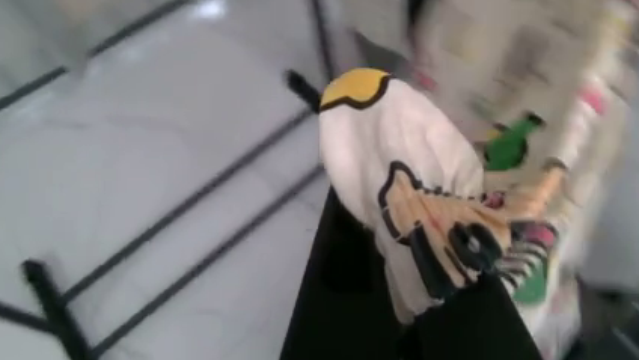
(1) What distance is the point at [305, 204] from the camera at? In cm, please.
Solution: approximately 108.4 centimetres
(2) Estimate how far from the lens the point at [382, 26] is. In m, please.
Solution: approximately 0.792 metres
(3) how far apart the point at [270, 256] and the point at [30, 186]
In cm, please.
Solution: approximately 63.3 centimetres
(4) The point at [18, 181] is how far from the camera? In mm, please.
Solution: approximately 1215 millimetres
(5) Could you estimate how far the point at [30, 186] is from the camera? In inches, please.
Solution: approximately 47.4 inches
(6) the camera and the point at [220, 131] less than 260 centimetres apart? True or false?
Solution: true
